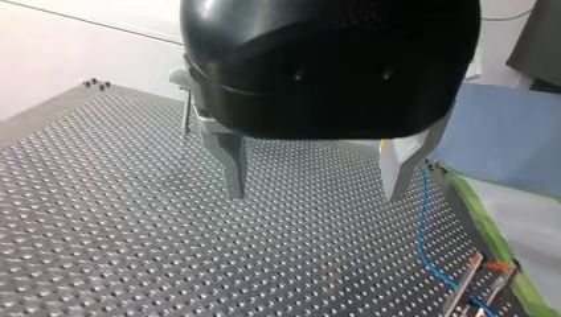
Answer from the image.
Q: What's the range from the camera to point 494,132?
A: 111.1 cm
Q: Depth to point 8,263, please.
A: 39.2 cm
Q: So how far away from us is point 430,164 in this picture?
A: 93.4 cm
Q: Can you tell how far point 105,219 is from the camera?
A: 48.4 cm
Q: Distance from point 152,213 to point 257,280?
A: 16.8 cm
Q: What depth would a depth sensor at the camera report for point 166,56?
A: 130.1 cm
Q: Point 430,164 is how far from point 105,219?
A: 71.7 cm
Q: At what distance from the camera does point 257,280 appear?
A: 45.2 cm
